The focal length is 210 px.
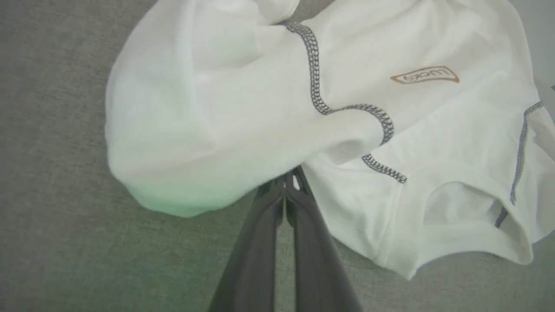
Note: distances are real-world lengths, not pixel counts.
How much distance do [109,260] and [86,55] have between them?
0.352 feet

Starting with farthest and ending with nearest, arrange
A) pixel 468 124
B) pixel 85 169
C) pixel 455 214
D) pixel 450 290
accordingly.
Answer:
pixel 468 124 → pixel 455 214 → pixel 450 290 → pixel 85 169

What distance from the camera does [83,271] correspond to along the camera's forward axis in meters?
0.090

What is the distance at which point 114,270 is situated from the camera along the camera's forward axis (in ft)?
0.308

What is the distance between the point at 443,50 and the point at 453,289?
206 millimetres

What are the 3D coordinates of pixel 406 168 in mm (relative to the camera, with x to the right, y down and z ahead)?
(100, 16, 163)

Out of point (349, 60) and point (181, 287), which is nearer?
point (181, 287)

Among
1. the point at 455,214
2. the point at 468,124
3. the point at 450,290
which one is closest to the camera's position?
the point at 450,290

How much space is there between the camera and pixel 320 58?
0.525 feet

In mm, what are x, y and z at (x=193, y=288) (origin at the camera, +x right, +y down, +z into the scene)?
(-40, 69, 102)

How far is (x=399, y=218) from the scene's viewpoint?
14.3 centimetres

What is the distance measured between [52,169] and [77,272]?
0.048 m

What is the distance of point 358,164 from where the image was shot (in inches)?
5.81

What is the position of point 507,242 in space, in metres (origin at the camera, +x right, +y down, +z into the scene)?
(0.207, 0.085, 0.177)

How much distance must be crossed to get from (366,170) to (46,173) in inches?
7.00

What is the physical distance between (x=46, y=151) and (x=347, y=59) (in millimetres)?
193

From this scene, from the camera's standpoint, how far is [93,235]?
0.094 metres

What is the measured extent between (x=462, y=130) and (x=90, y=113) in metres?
0.289

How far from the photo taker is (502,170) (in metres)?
0.202

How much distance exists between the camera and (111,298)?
0.091 meters

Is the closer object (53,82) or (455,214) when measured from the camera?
(53,82)

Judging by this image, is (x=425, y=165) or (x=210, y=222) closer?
(x=210, y=222)

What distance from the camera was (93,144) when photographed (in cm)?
10.2
